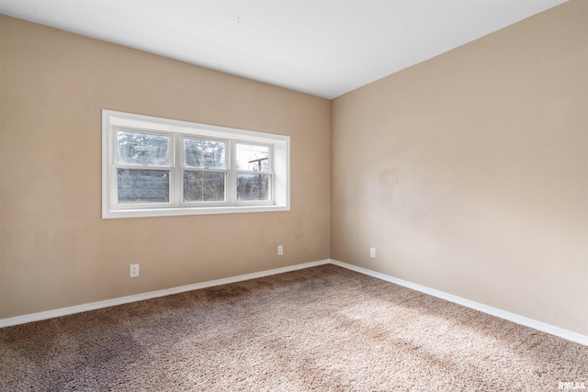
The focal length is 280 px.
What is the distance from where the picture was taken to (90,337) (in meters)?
2.08

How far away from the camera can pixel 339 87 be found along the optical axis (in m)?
3.79

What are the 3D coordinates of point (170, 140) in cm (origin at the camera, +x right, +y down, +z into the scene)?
(-139, -63, 319)

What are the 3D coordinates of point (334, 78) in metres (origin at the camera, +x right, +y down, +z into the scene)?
(0.50, -1.44, 3.48)

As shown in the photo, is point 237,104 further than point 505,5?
Yes

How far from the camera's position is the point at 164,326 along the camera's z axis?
2.27 metres

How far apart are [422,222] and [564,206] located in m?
1.17

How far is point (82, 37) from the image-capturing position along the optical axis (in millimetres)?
2531

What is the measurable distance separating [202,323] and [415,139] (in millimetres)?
2790

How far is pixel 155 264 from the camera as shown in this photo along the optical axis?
2896mm

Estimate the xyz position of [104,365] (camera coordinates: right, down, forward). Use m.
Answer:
(-1.17, 1.05, 1.75)

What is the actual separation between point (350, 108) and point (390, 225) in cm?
168

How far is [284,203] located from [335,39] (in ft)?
6.73

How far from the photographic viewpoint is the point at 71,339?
81.0 inches

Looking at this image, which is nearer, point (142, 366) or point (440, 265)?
point (142, 366)

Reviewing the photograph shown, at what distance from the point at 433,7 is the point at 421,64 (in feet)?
3.09

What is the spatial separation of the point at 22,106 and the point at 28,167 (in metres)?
0.49

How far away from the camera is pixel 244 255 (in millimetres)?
3496

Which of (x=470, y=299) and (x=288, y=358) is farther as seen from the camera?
(x=470, y=299)

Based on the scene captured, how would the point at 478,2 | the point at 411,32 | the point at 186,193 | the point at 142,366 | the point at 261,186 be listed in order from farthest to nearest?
the point at 261,186
the point at 186,193
the point at 411,32
the point at 478,2
the point at 142,366

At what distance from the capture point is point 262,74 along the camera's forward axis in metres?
3.38

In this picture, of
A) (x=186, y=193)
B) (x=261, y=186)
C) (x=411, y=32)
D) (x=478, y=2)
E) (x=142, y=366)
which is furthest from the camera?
(x=261, y=186)

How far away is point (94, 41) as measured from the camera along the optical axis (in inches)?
102
